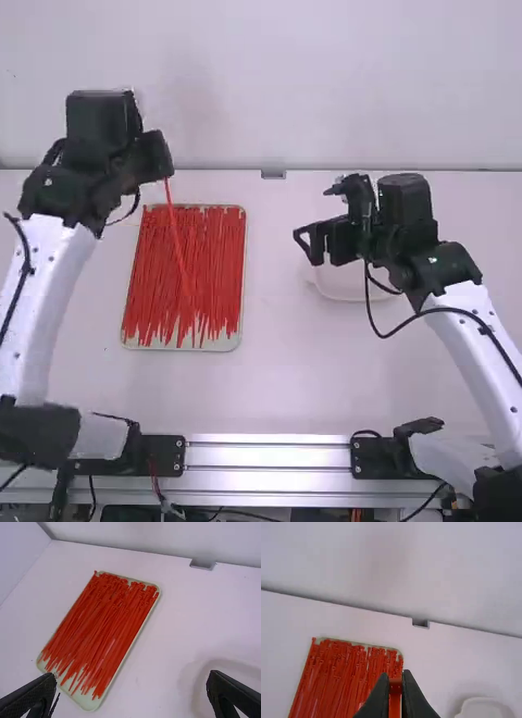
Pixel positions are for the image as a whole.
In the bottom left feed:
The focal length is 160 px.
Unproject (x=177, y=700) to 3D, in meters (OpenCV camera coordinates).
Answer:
(0.096, 0.163, 0.331)

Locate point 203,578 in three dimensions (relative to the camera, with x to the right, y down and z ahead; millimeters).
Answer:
(197, -119, 433)

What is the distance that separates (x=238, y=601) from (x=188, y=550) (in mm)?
214

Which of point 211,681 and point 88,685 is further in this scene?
point 88,685

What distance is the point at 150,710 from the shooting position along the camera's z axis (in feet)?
1.112

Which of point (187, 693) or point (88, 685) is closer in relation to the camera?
point (187, 693)

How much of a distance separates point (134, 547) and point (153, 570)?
15.0 centimetres

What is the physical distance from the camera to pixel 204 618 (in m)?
0.385

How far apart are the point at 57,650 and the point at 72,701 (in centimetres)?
16.0

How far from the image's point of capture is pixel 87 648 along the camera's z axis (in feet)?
1.483

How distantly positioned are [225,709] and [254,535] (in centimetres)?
43.2

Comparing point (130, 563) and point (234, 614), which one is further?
point (130, 563)

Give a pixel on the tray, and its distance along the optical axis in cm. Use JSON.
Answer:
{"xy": [87, 706], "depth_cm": 38.5}

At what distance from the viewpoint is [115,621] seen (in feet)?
1.498

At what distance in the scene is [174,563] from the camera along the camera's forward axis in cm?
48.7

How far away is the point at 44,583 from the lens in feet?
2.184

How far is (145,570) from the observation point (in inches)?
20.19

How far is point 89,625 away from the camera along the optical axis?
18.91 inches
